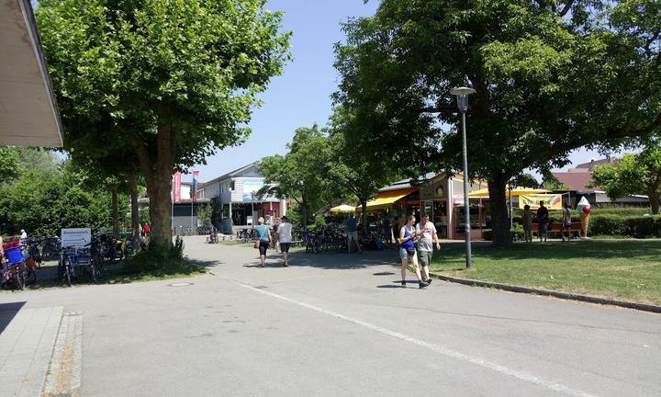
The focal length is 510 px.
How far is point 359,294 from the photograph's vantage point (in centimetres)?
1102

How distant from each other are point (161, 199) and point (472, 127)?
10.8 m

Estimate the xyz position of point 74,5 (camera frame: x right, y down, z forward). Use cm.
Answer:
(-690, -519, 1368)

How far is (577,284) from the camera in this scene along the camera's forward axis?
34.6 ft

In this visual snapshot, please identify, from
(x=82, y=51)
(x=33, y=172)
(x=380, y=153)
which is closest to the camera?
(x=82, y=51)

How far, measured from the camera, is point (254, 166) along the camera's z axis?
58.6 meters

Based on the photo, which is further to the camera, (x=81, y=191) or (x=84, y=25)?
(x=81, y=191)

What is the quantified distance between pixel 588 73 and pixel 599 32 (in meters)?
2.20

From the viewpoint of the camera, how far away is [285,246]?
1778 centimetres

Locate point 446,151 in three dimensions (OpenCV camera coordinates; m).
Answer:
(4.26, -1.73, 18.58)

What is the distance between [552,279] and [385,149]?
9.63 metres

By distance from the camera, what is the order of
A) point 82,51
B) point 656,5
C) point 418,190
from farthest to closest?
1. point 418,190
2. point 656,5
3. point 82,51

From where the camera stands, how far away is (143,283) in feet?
47.4

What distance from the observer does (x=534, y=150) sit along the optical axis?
17078 millimetres

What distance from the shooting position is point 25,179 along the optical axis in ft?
119

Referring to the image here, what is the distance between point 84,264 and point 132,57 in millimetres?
6234

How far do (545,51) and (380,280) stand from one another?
8391mm

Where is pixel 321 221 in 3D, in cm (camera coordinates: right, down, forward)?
(-83, 215, 4838)

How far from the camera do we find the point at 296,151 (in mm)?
34375

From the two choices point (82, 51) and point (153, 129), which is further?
point (153, 129)

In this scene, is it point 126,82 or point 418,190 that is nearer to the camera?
point 126,82

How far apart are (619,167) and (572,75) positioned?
26631 millimetres

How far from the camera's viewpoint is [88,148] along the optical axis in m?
15.3
